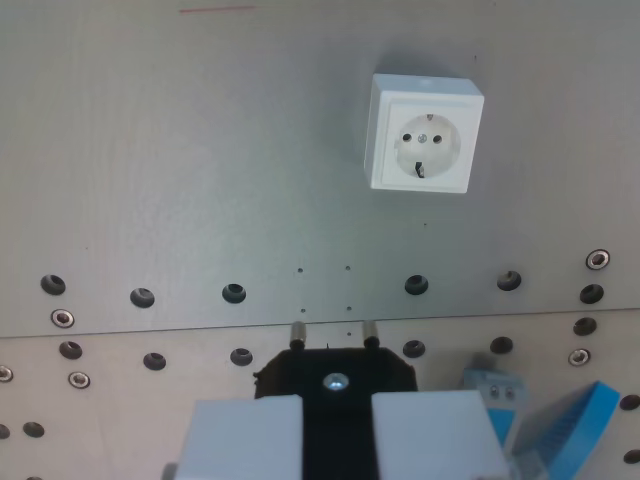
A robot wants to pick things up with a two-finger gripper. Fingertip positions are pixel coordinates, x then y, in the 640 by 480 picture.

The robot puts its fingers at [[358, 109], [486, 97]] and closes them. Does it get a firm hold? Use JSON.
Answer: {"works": true}

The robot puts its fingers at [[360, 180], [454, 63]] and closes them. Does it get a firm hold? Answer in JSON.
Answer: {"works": true}

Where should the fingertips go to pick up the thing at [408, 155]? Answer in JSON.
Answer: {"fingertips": [[355, 128], [483, 134]]}

